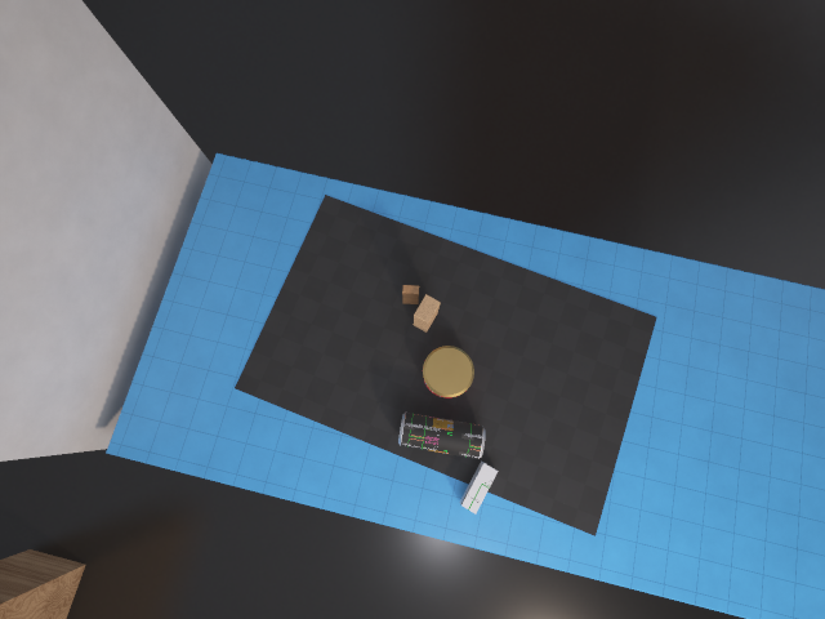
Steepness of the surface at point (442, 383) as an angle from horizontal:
0 degrees
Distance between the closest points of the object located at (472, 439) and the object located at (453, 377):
0.03 m
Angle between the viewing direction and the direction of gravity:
13 degrees
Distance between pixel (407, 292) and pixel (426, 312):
0.05 m
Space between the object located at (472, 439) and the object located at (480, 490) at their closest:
0.01 m
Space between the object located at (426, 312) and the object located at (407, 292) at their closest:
0.01 m
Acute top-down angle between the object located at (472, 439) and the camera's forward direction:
82 degrees
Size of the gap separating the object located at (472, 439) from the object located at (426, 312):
0.14 m
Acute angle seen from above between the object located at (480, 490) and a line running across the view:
60 degrees
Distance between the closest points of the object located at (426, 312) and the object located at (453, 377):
0.04 m
